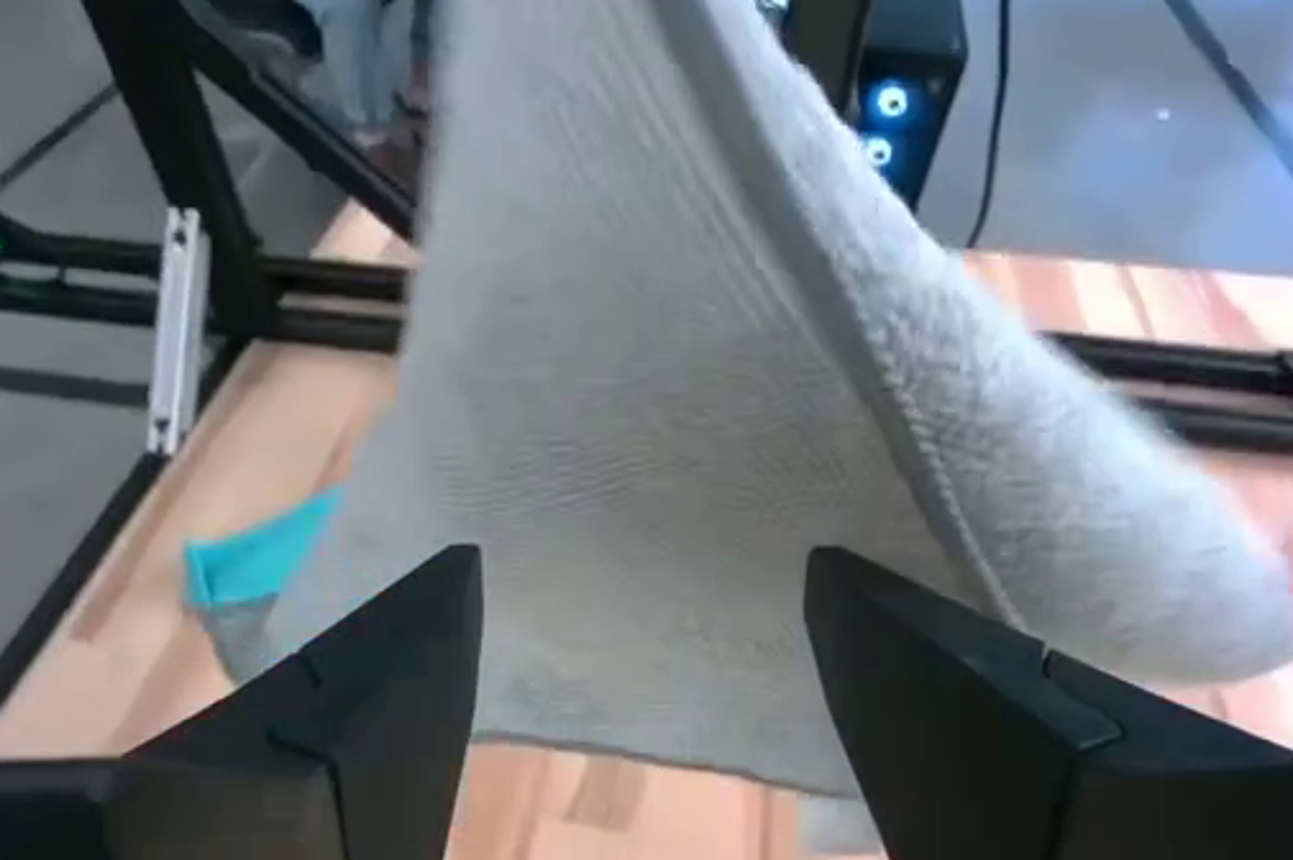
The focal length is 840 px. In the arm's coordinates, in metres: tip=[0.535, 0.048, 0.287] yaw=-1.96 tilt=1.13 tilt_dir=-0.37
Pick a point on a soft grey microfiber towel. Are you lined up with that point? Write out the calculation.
Soft grey microfiber towel: pixel (725, 382)
Where the gripper would land if lowered straight down: below the image
Offset right in the image ≈ 0.009 m
Offset up in the image ≈ 0.024 m
Image right, in the arm's axes = (cos(yaw), sin(yaw)) = (cos(-1.96), sin(-1.96)) = (-0.379, -0.925)
Image up, in the arm's axes = (-sin(yaw), cos(yaw)) = (0.925, -0.379)
Move = offset right × image right + offset up × image up = 0.009 × (-0.379, -0.925) + 0.024 × (0.925, -0.379) = (0.019, -0.017) m
Target = tip + move = (0.535, 0.048) + (0.019, -0.017) = (0.554, 0.031) m
Length of the move = √(0.019² + (-0.017)²) = 0.025 m
Lined up (within 0.02 m)? 0.025 ≥ 0.02, so no
